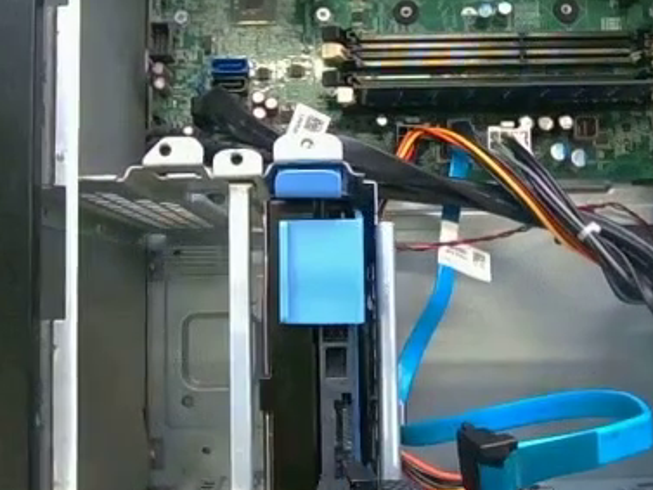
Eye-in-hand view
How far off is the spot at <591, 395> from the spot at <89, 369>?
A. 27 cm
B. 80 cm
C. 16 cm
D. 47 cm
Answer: C
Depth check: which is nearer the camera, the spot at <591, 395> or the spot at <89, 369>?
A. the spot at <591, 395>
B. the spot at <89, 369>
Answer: A
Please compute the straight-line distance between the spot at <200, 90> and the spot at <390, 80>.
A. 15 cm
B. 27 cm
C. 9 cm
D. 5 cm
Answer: C
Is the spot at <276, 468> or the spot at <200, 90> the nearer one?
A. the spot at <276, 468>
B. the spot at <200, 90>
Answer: A
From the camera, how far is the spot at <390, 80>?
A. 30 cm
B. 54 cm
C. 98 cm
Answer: A
